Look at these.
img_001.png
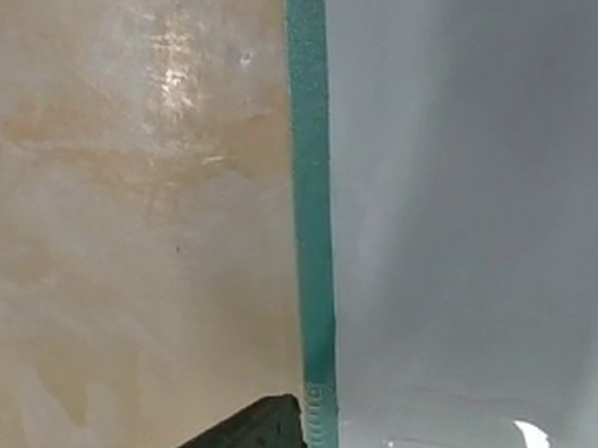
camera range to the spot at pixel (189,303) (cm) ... 15
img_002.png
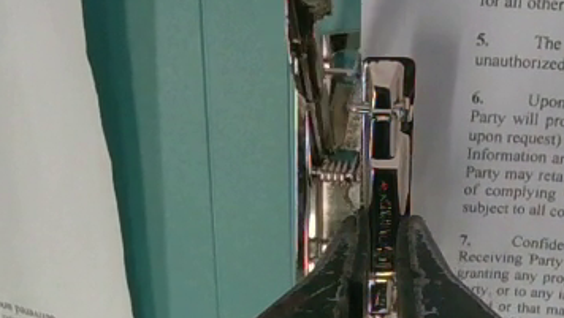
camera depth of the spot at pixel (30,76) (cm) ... 18
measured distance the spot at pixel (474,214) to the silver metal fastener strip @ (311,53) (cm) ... 5
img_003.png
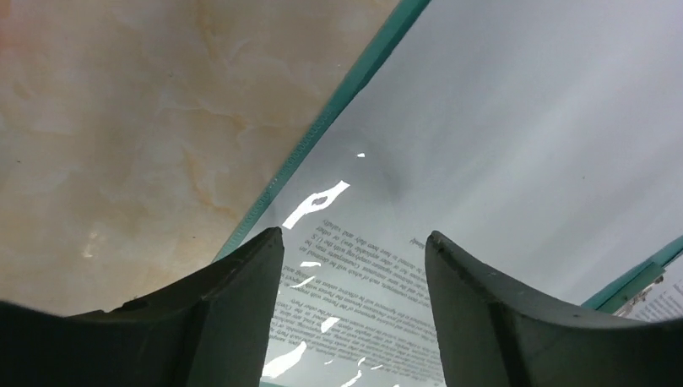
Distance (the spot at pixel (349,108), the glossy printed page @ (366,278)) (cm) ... 9
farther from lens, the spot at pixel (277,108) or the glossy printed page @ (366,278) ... glossy printed page @ (366,278)
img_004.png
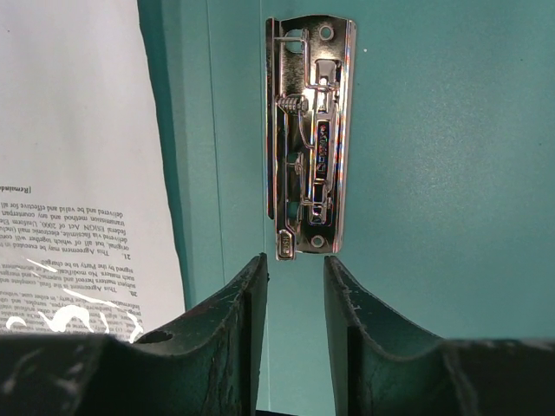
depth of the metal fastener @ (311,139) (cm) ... 15
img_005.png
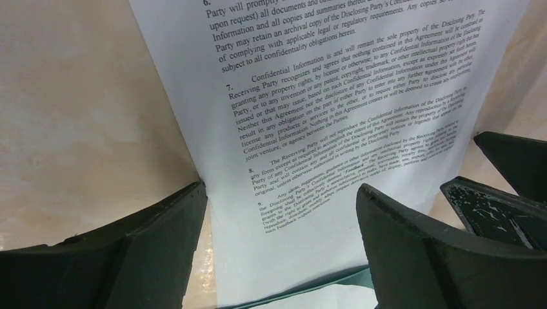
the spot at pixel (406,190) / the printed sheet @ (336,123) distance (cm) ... 11
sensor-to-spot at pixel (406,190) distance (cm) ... 23
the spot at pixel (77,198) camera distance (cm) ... 13
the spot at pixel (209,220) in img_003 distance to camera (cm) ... 15
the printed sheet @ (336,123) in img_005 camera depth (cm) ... 16
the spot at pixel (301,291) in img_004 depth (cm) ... 18
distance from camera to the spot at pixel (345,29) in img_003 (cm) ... 12
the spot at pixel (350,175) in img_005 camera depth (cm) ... 19
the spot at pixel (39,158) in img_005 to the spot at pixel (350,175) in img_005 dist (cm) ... 17
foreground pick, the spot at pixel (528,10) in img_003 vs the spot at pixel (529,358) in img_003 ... spot at pixel (529,358) in img_003
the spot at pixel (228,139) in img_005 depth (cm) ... 14
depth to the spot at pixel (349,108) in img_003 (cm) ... 14
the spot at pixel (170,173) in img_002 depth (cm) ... 18
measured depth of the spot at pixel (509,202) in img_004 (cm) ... 15
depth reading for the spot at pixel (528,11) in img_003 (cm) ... 13
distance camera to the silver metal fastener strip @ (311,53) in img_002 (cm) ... 15
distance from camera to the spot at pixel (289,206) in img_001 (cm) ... 14
